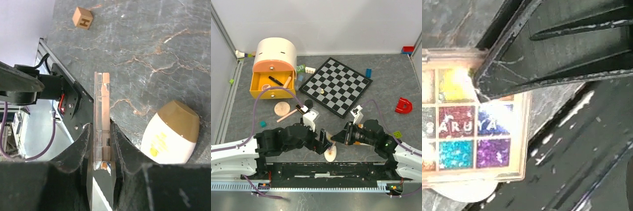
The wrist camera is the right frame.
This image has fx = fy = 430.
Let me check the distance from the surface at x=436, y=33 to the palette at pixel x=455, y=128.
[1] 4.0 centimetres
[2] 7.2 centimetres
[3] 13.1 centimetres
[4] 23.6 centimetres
3
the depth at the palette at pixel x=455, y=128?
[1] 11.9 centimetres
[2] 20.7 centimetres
2
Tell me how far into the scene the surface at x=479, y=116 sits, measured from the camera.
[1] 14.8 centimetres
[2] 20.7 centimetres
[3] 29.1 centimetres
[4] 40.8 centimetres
2
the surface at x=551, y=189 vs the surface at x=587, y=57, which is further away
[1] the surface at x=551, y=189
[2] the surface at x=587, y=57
1
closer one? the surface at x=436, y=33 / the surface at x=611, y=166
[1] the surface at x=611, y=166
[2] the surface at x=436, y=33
2
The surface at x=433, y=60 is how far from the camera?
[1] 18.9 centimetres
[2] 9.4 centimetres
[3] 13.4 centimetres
1
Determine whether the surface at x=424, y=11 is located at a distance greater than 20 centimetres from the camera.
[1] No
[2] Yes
2
